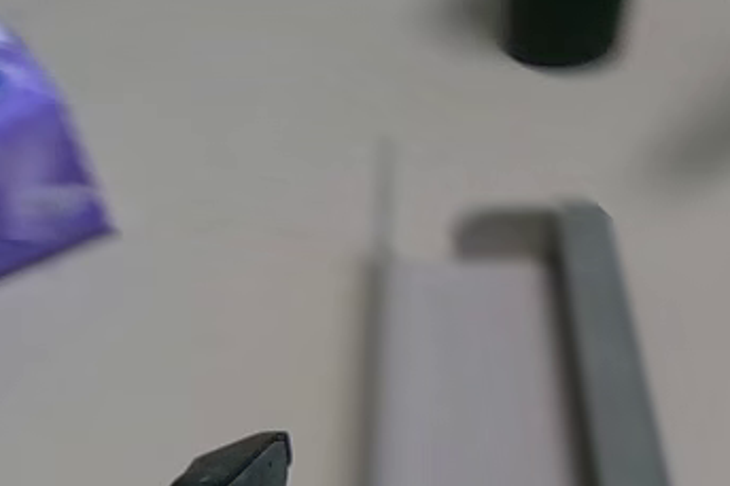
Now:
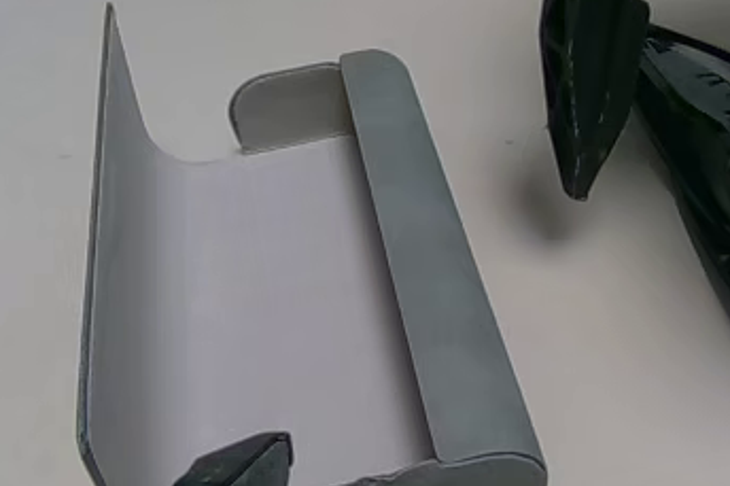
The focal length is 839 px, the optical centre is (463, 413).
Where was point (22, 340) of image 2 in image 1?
[261, 395]
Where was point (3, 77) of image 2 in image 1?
[257, 152]
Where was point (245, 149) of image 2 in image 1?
[456, 258]
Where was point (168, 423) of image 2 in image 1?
out of view
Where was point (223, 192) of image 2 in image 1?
[438, 295]
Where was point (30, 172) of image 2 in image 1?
[276, 245]
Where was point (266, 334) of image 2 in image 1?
[464, 431]
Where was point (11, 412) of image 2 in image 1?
hidden
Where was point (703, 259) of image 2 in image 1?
out of view
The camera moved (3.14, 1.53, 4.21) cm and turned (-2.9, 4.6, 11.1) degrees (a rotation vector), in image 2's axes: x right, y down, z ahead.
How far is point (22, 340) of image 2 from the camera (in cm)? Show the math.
Same point in image 1: (261, 395)
Lens distortion: small
Corrected for the turn = (261, 395) rotated by (2.9, -4.6, -11.1) degrees = (184, 399)
Shift in x = 184 − 22 = 162 px
Pixels from centre = 184 − 463 = -279 px
Depth = (focal length × move right − pixels from centre × move ahead) ÷ shift = (839 × 3.14 − (-279) × 4.21) ÷ 162 = (2634.46 − (-1174.59)) ÷ 162 = 3809.05 ÷ 162 = 23.5 cm
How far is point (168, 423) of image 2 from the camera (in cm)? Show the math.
Same point in image 1: out of view, so can't triangulate
Depth by eye ≈ 19.9 cm
